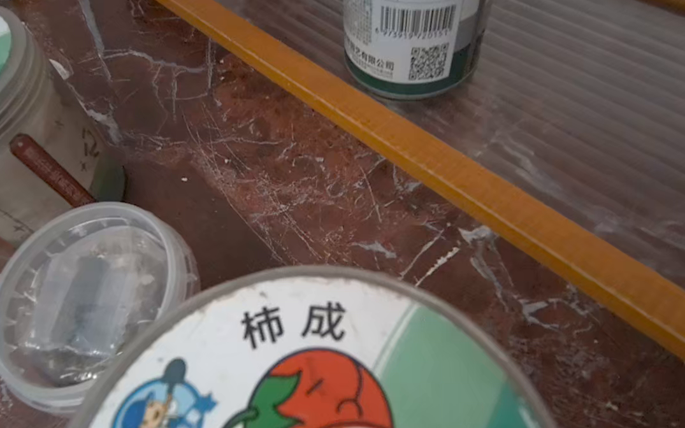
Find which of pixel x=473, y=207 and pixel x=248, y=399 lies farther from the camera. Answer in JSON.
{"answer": "pixel x=473, y=207"}

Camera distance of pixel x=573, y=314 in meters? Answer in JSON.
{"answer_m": 0.188}

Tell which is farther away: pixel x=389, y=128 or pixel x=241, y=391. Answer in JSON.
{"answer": "pixel x=389, y=128"}

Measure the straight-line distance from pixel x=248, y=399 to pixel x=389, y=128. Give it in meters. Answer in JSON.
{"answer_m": 0.165}

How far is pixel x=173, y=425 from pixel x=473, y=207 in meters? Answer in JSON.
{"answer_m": 0.155}

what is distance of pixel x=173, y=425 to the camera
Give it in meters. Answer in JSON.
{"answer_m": 0.068}

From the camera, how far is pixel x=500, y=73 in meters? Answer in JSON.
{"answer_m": 0.264}

